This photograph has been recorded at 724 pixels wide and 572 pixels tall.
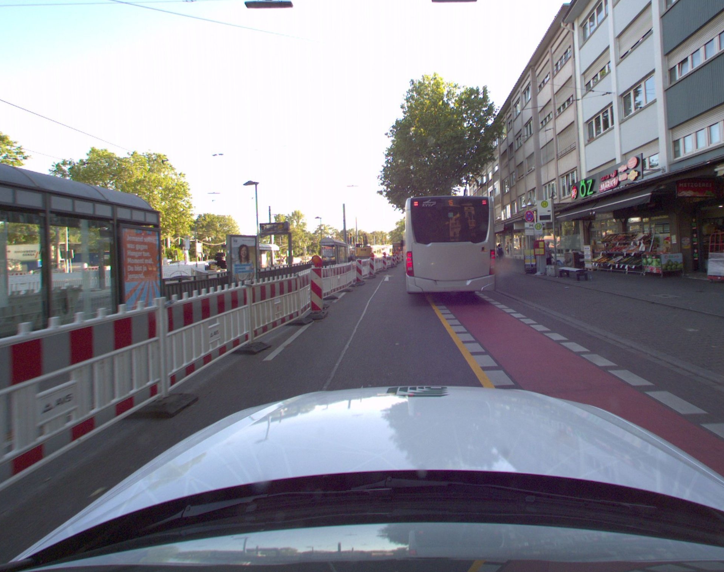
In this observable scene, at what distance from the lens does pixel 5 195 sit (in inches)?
224

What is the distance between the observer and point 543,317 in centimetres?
785

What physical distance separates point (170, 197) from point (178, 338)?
57.8 m

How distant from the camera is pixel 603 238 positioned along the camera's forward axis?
17158mm

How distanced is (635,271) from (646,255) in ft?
3.31

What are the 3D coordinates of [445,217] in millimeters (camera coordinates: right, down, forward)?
(2302, -1830, 9609)

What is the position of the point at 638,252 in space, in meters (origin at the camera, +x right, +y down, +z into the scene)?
(11.40, -1.28, 13.64)

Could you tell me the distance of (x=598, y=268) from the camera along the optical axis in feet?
55.3

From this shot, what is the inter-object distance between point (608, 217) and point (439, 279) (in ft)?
42.8

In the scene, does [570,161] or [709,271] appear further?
[570,161]

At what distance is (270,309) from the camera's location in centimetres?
709

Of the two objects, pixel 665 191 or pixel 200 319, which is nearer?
pixel 200 319

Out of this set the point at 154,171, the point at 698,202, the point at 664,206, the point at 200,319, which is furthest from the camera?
the point at 154,171

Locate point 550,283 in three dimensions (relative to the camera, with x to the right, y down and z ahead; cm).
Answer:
(767, -8, 1406)

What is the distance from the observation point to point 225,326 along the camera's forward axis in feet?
18.3

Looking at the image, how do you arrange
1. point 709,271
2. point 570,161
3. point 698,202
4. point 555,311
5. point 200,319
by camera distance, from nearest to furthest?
point 200,319 < point 555,311 < point 709,271 < point 698,202 < point 570,161

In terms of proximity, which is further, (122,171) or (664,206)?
(122,171)

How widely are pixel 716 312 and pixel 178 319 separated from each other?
30.1 feet

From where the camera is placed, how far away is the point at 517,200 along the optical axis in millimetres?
31754

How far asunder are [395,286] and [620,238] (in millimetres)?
10368

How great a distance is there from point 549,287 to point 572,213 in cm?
618

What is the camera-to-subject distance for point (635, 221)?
15.5 metres

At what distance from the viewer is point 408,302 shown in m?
10.9
